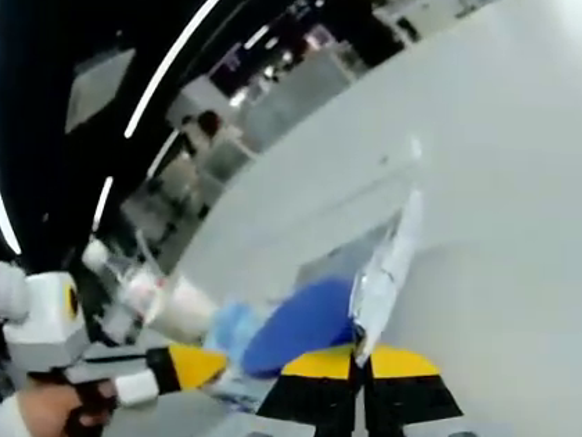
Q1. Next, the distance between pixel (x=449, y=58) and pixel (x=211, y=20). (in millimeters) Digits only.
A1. 4851

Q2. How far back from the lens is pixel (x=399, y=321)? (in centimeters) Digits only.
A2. 15.2

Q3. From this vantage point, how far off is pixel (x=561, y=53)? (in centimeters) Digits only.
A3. 17.0

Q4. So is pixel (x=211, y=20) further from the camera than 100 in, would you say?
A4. yes

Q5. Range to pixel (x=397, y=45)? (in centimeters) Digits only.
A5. 214.1

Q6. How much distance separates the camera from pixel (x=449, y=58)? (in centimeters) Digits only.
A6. 37.9

